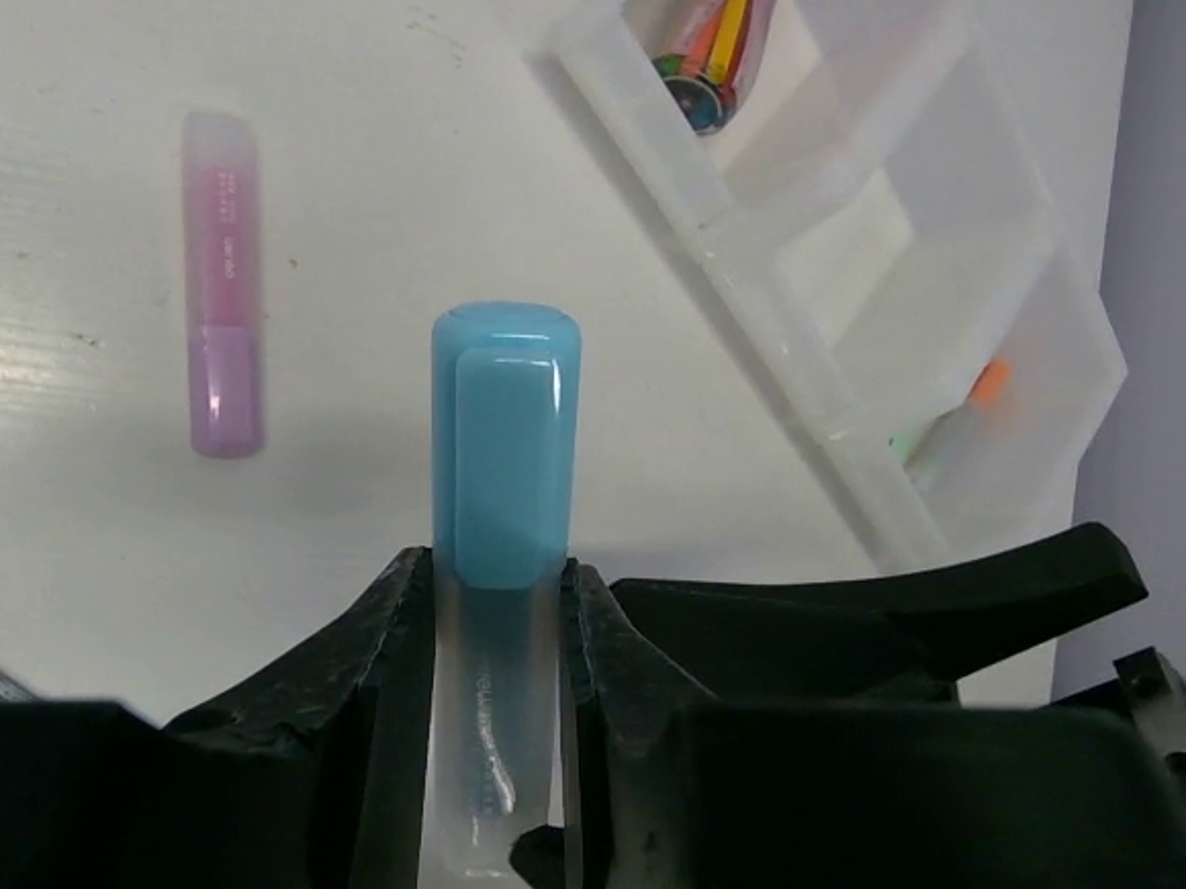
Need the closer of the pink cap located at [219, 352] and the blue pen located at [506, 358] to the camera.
The blue pen is closer to the camera.
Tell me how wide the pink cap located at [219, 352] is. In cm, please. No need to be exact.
That'd be about 2 cm.
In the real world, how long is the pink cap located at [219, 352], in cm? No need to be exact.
5 cm end to end.
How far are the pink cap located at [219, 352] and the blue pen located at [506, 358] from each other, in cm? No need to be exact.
20 cm
